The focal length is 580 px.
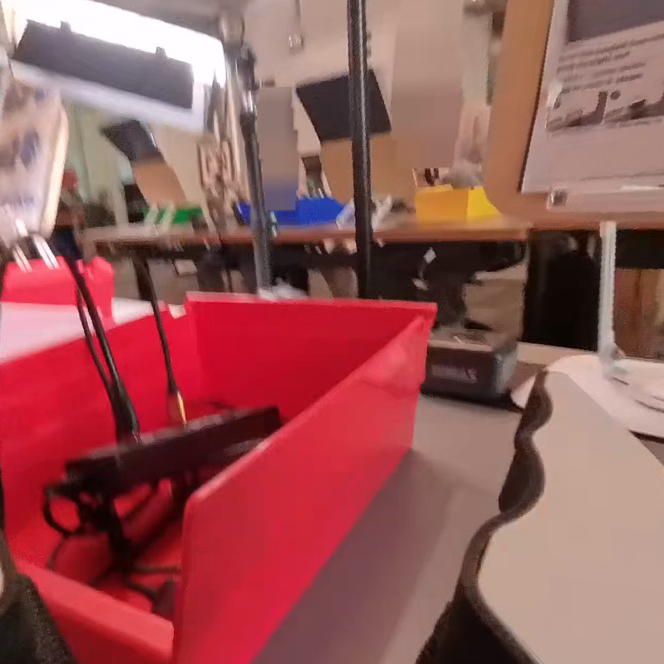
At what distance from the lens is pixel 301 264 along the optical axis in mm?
2336

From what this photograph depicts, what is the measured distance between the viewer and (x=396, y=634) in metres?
0.252

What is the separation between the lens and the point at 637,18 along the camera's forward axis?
473 mm

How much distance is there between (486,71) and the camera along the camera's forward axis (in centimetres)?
553.4

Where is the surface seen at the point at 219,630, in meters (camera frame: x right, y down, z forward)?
(-0.041, 0.108, 0.194)

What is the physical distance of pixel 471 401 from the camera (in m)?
0.515

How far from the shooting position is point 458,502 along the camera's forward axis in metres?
0.359

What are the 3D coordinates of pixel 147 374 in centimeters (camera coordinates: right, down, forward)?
(-14.6, 3.6, 43.2)

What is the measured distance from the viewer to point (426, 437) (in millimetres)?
447

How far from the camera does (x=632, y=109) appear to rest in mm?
471

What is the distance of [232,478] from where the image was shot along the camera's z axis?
185 millimetres
